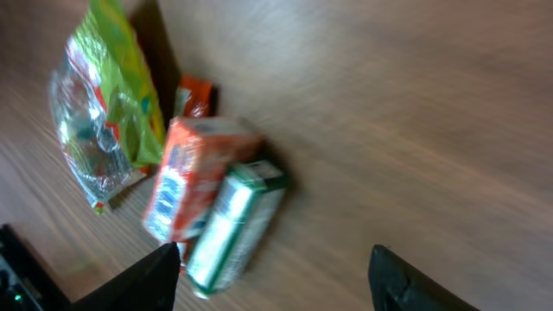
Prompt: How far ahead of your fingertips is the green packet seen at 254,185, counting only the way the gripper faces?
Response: 5.7 centimetres

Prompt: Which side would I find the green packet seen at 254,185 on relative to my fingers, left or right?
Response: left

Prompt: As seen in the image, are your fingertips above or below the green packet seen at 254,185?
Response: below

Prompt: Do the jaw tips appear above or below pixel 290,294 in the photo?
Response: above

